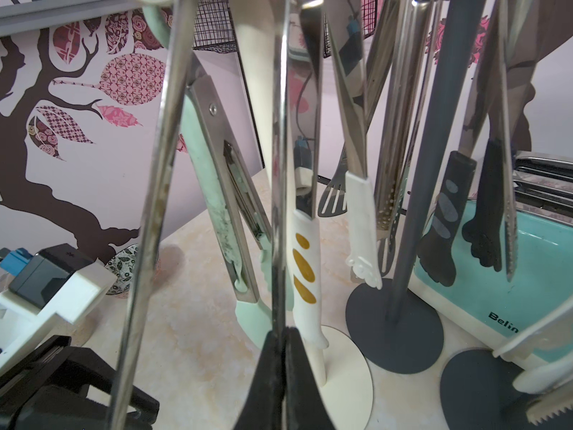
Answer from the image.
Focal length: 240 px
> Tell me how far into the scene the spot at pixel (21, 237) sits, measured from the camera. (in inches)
Roughly 18 in
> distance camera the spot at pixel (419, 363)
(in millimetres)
Roughly 341 mm
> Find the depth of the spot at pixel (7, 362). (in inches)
Roughly 6 in
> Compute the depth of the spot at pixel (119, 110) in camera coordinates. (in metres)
Roughly 0.50 m
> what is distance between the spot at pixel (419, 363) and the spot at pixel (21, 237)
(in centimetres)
Roughly 72 cm
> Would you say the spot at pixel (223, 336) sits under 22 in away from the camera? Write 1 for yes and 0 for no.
1
